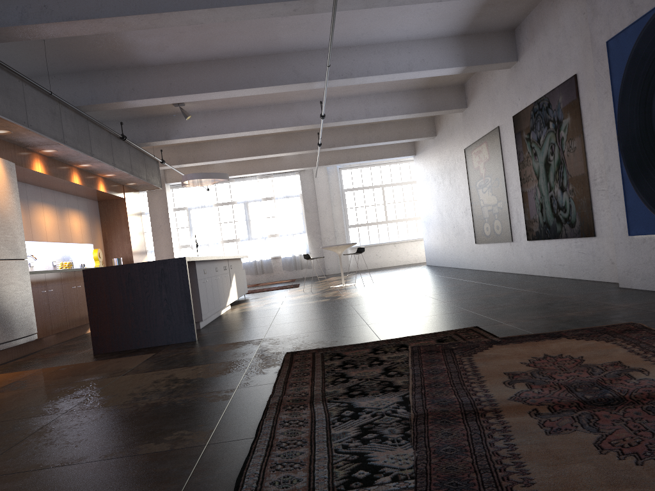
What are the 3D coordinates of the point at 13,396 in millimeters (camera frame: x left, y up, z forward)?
(2657, -1085, 4447)

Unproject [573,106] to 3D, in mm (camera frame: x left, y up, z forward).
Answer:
(-2923, 1998, 7469)

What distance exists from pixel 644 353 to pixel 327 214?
1722 centimetres

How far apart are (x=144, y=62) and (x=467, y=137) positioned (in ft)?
22.1

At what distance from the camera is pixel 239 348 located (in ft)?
18.0

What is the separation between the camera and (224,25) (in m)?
7.51

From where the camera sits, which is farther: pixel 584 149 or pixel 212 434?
pixel 584 149

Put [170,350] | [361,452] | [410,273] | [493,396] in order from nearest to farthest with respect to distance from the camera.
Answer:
[361,452]
[493,396]
[170,350]
[410,273]

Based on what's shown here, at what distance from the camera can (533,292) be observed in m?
7.02

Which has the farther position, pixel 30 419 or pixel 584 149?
pixel 584 149

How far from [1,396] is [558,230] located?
7160 mm

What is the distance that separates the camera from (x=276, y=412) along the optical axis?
2934mm

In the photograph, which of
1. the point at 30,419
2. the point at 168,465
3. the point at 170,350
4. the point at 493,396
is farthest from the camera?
the point at 170,350

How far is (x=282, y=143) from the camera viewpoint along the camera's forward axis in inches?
573

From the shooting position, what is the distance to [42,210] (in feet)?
30.0

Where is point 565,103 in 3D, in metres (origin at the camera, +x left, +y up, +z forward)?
(-2.90, 2.09, 7.67)

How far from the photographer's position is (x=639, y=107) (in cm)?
569

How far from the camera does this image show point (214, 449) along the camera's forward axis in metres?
2.54

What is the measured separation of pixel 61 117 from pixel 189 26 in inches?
85.9

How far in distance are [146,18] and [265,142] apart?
28.2 feet

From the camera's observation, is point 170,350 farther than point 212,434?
Yes

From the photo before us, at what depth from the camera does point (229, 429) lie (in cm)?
281

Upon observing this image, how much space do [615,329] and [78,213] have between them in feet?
31.8
